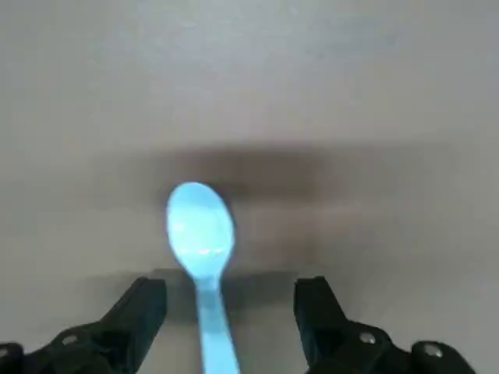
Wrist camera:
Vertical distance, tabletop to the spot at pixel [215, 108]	0.0 cm
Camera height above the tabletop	15.1 cm
